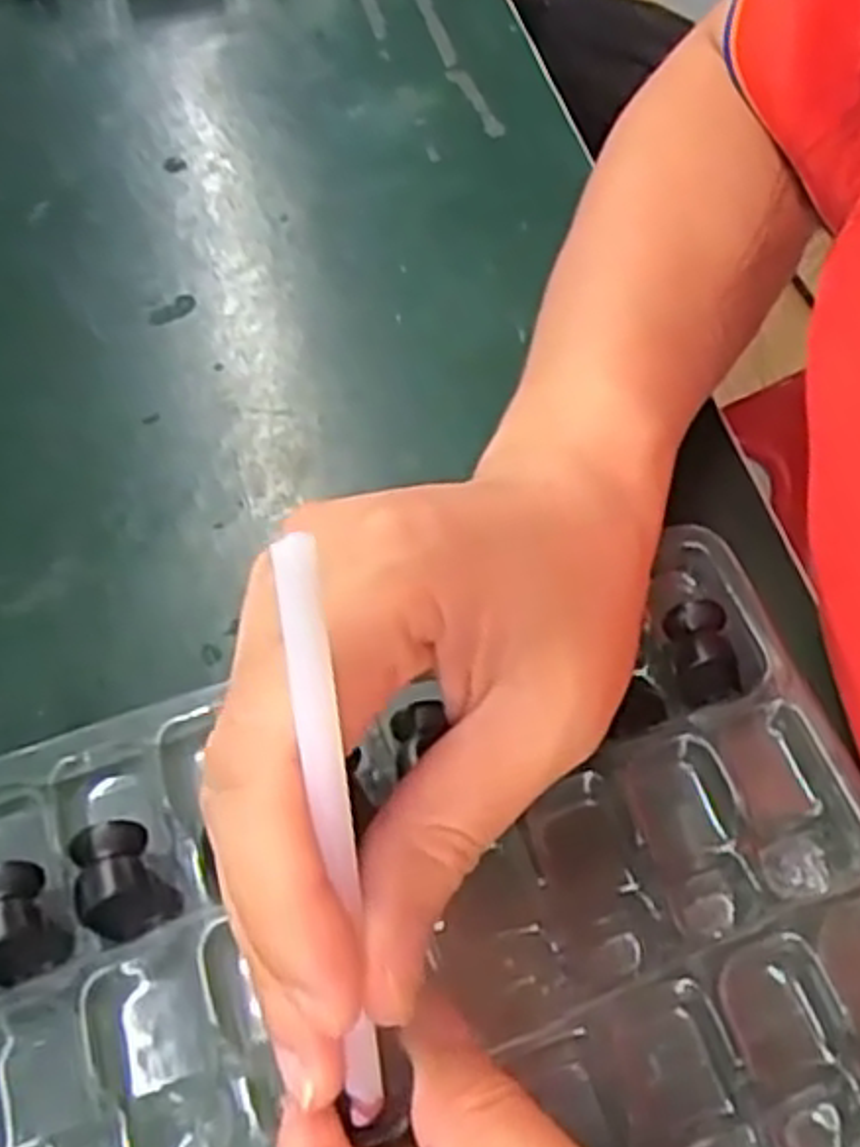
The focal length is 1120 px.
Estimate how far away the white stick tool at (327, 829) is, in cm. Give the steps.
Edge pixels: (291, 534), (370, 1123)
Actual span across the line of sight ≈ 9.4 cm
Span in the image = √((370 − 291)² + (1123 − 534)²) = 594 px
Distance = focal length × actual span ÷ span in the image = 1120 × 9.4 ÷ 594 = 17.7 cm
